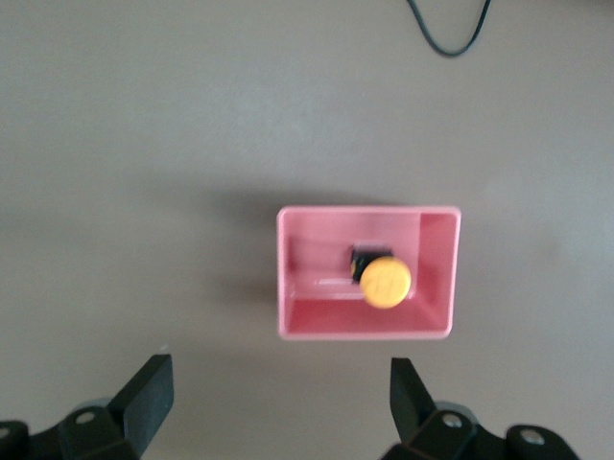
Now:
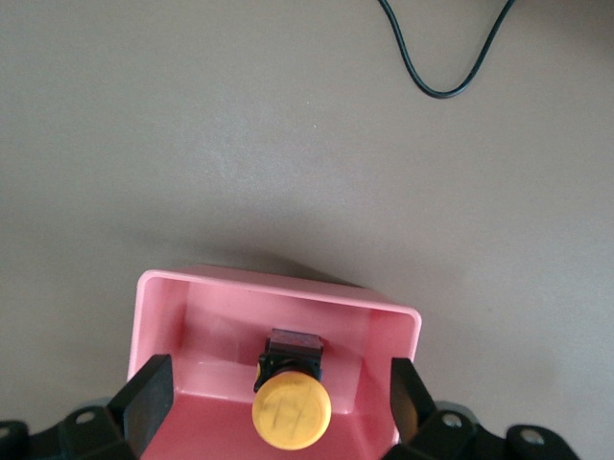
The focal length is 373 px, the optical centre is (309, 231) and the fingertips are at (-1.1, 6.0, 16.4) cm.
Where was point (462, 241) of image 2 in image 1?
[481, 163]
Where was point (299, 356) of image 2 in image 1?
[380, 254]
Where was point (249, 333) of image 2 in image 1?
[336, 251]
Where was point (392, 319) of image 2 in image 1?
[439, 221]
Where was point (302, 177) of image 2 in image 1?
[360, 132]
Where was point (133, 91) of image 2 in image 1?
[230, 88]
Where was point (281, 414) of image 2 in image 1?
[380, 283]
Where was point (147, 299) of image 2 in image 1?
[284, 226]
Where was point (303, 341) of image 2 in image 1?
[377, 247]
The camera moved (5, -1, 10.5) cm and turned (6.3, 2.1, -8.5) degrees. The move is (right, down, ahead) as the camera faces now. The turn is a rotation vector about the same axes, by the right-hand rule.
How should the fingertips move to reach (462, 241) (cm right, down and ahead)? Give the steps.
In image 1: (481, 163)
Lens distortion: small, but the point shifts too little to triangulate reliably
Depth ≈ 26.6 cm
Right of the camera = (x - centre x) · depth / focal length = (462 - 309) · 26.6 / 373 = 10.9 cm
Down from the camera = (y - centre y) · depth / focal length = (241 - 231) · 26.6 / 373 = 0.7 cm
Offset = (right, down, depth) - fingertips = (10.9, 0.7, 26.6) - (-1.1, 6.0, 16.4) = (12.0, -5.3, 10.2) cm
If I closed now, would that point be between the fingertips? no
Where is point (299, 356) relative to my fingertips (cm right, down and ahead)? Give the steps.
In image 1: (380, 254)
Lens distortion: small
Without the rotation = (380, 254) rotated by (-6.3, -2.1, 8.5) degrees = (360, 305)
Shift in x = 360 - 299 = 61 px
Pixels from centre = 360 - 309 = 51 px
Depth = (focal length · move right - pixels from centre · move ahead) / shift = (373 · 5 - 51 · 10.5) / 61 = (1865 - 535.5) / 61 = 1329.5 / 61 = 21.8 cm
Right of the camera = (x - centre x) · depth / focal length = (299 - 309) · 21.8 / 373 = -0.6 cm
Down from the camera = (y - centre y) · depth / focal length = (356 - 231) · 21.8 / 373 = 7.3 cm
Offset = (right, down, depth) - fingertips = (-0.6, 7.3, 21.8) - (-1.1, 6.0, 16.4) = (0.5, 1.3, 5.4) cm
If I closed now, would that point be between the fingertips? no
